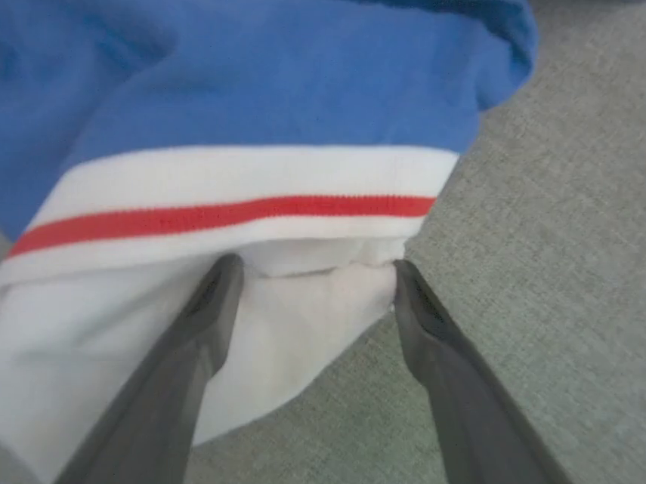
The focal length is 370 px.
The depth of the spot at (484, 436) is 6.4 cm.
In camera coordinates, the spot at (610, 78) has a depth of 11.7 cm.
From the spot at (610, 78) to the spot at (468, 438) it is 11.9 cm.
In camera coordinates, the spot at (107, 477) has a depth of 5.3 cm.
In this image, the depth of the spot at (477, 450) is roughly 6.3 cm.
